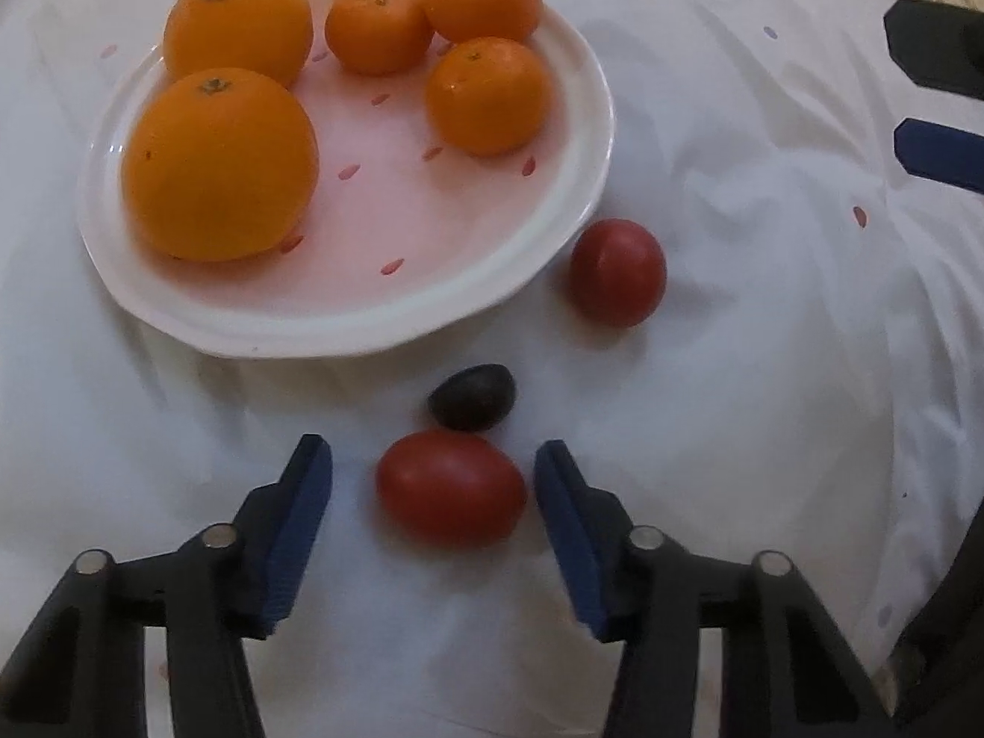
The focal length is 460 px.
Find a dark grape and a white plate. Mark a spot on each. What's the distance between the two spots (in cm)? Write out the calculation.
Dark grape: pixel (472, 395), depth ≈ 12.1 cm
White plate: pixel (502, 278), depth ≈ 11.7 cm
Gap across the image ≈ 3.1 cm
Depth gap = 12.1 - 11.7 = 0.4 cm
Straight-line distance = sqrt(gap across the image^2 + depth gap^2) = sqrt(3.1^2 + 0.4^2) = 3.1 cm
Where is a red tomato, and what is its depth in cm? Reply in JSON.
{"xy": [449, 488], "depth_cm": 10.7}
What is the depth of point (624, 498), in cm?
11.8
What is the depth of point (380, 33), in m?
0.147
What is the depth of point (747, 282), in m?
0.138
